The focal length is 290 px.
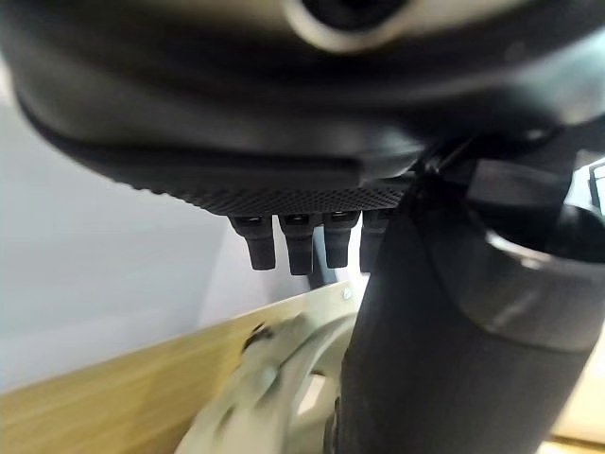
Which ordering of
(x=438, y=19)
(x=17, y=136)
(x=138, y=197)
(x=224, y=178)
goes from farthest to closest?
(x=138, y=197) > (x=17, y=136) > (x=224, y=178) > (x=438, y=19)

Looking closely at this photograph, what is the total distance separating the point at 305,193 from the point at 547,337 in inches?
2.32

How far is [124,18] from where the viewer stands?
0.037 meters

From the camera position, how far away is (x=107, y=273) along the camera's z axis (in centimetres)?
14.1

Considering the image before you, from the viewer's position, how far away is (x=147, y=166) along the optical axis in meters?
0.057

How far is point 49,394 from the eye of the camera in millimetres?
99

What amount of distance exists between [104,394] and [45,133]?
10.0 centimetres

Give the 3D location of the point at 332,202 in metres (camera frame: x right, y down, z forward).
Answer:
(0.005, -0.011, 0.087)

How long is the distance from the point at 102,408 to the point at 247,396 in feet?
0.183

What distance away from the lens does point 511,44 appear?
0.138ft

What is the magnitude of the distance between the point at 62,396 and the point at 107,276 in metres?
0.056

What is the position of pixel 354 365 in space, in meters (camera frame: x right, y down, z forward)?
(0.010, 0.033, 0.077)

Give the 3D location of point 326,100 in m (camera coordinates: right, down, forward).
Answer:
(0.002, -0.023, 0.047)

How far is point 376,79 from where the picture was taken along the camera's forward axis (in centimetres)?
4.5

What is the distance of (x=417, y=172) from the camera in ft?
0.207

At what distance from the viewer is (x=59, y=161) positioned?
0.132 metres

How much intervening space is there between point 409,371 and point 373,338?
0.010 metres

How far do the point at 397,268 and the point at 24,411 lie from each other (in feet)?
0.424

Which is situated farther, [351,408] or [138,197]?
[138,197]

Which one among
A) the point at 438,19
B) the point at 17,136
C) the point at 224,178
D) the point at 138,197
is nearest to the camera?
the point at 438,19

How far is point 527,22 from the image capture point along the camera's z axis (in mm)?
39

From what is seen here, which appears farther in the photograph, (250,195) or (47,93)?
(250,195)

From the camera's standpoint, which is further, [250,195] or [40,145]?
[40,145]
